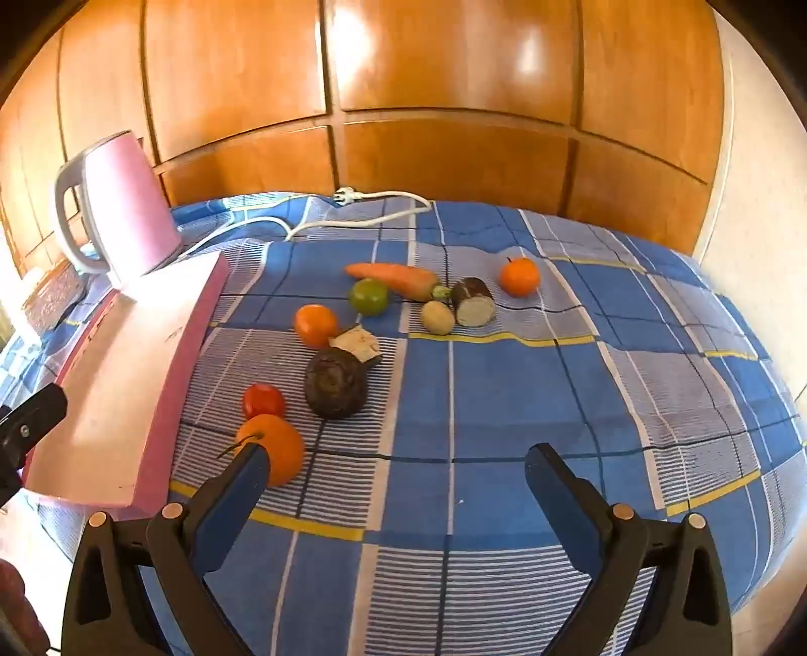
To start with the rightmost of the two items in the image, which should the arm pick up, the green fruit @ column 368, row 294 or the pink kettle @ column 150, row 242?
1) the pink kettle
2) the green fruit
2)

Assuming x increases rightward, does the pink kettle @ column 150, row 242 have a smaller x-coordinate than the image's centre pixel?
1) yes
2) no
1)

